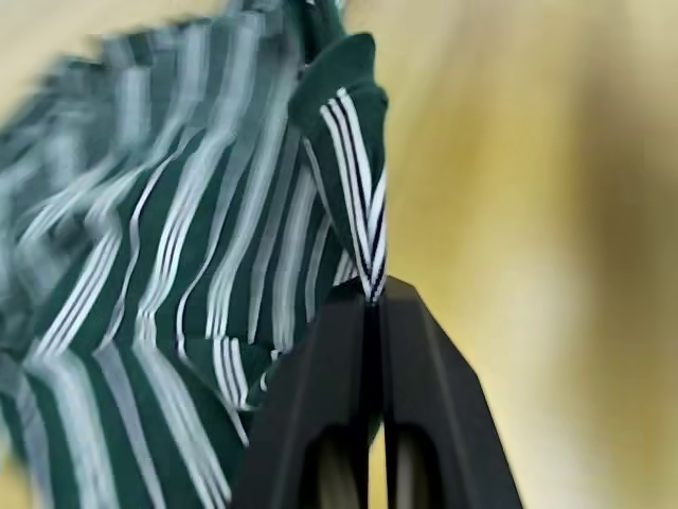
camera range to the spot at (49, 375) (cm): 17.1
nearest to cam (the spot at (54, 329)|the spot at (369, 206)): spot at (369, 206)
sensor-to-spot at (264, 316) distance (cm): 17.0
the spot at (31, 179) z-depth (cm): 24.1
